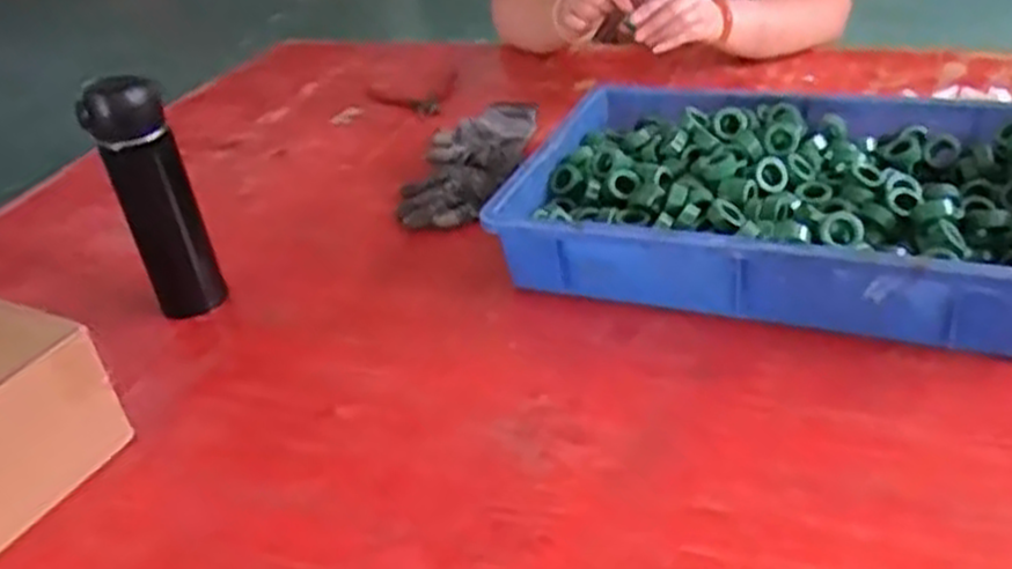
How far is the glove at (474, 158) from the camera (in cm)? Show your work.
Opposite edges: (512, 102), (412, 229)
Physical span ≈ 17.9 cm
Span in pixels = √((512 - 412)² + (229 - 102)²) = 162 px
Focal length ≈ 930 px
Depth = focal length · physical span / span in pixels = 930 · 17.9 / 162 = 102.8 cm
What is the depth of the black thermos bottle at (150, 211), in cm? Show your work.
Opposite edges: (107, 76), (191, 317)
Physical span ≈ 22.7 cm
Span in pixels = √((191 - 107)² + (317 - 76)²) = 255 px
Depth = focal length · physical span / span in pixels = 930 · 22.7 / 255 = 82.8 cm
